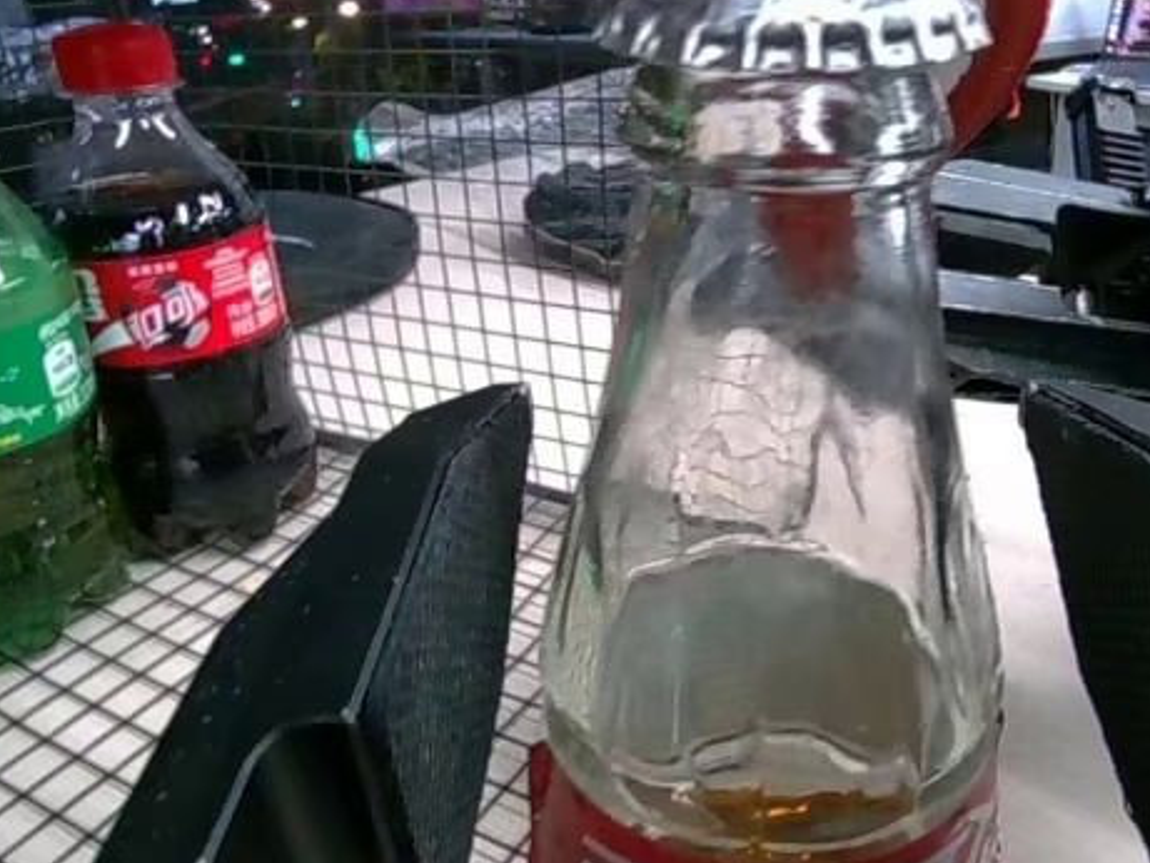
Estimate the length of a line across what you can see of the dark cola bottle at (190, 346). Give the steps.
Actual size ≈ 15.6 cm
Opposite edges: (104, 25), (243, 540)
Size in pixels = √((243 - 104)² + (540 - 25)²) = 533 px
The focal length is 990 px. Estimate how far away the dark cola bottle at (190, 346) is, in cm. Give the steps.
Depth = focal length × actual size / size in pixels = 990 × 15.6 / 533 = 29.0 cm
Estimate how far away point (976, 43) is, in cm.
7.7
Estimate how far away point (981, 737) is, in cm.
8.6
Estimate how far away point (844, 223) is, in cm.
8.1
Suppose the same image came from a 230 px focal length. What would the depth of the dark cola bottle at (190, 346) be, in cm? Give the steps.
Depth = focal length × actual size / size in pixels = 230 × 15.6 / 533 = 6.7 cm
